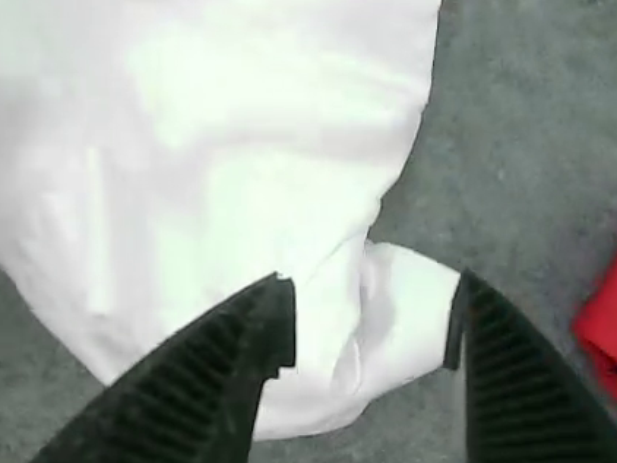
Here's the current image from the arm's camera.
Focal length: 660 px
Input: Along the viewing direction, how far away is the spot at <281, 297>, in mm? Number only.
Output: 128
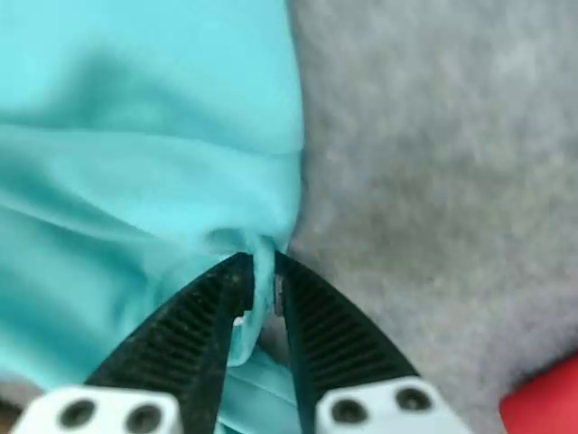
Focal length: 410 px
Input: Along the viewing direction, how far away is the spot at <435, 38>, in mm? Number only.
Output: 86
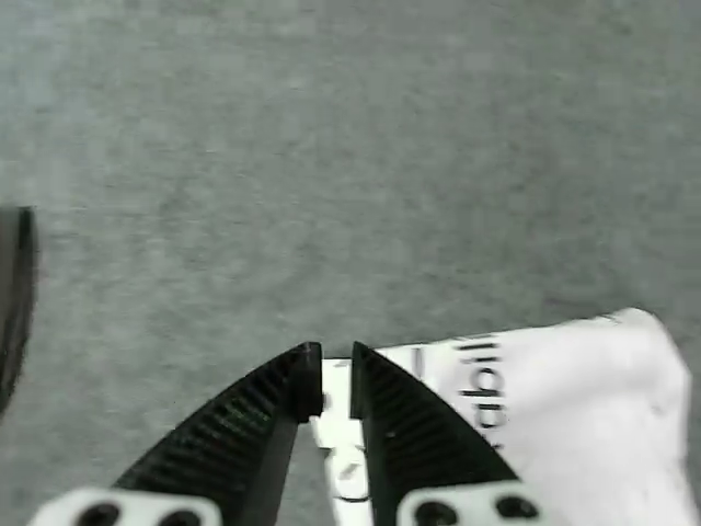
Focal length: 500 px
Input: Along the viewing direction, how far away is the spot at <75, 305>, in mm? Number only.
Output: 255
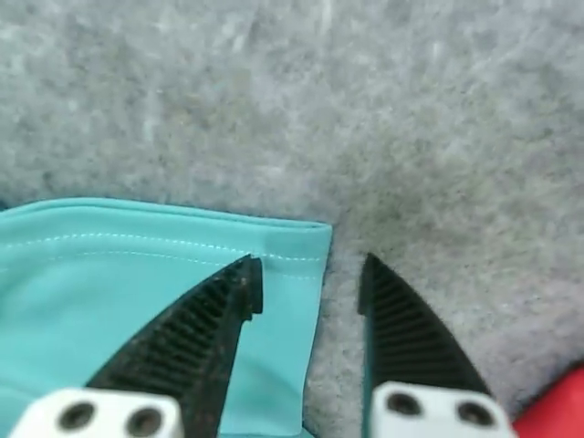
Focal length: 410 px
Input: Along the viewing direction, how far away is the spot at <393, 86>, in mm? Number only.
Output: 105
